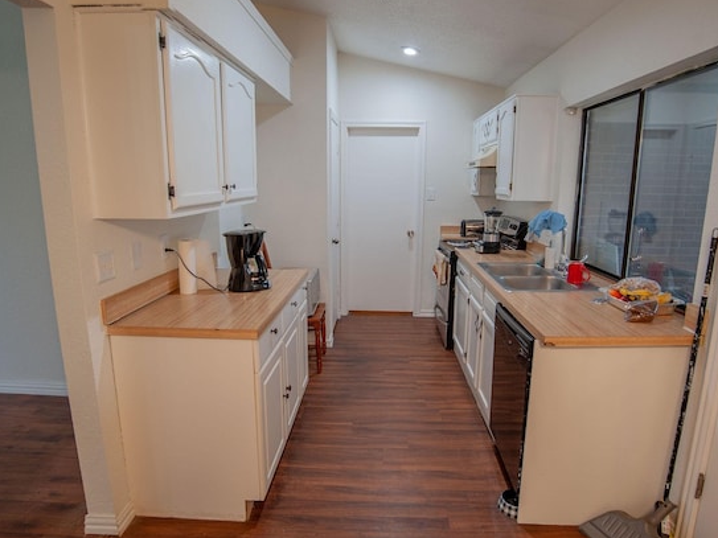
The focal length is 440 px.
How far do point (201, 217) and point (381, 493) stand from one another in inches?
73.5

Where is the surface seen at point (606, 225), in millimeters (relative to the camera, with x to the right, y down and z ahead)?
(1582, -279, 2785)

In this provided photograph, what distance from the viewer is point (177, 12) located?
1631mm

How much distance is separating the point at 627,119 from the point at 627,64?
396mm

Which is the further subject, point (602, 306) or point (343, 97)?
point (343, 97)

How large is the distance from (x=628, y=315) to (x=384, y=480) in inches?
55.3

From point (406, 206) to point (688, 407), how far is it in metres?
3.36

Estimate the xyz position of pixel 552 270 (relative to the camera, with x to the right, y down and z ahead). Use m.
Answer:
(1.32, 0.01, 2.99)

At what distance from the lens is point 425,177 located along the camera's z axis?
4.64 meters

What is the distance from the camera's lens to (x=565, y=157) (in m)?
3.06

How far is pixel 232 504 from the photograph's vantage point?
6.51 feet

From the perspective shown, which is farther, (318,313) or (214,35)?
(318,313)

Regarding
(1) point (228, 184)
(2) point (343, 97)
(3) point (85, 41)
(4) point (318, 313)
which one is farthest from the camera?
(2) point (343, 97)

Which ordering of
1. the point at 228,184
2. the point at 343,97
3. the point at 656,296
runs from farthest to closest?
the point at 343,97, the point at 228,184, the point at 656,296

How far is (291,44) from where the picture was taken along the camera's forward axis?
11.5 ft

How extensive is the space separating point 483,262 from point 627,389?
1560 millimetres

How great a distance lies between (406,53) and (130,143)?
2980 mm

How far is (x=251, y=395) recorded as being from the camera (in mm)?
1866

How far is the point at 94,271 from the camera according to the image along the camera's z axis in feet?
5.70

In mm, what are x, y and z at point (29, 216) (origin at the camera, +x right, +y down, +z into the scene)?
(-2075, -334, 2818)

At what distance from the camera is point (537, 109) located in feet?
10.1

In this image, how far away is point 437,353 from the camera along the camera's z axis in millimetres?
3880

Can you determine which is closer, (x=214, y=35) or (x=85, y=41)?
(x=85, y=41)
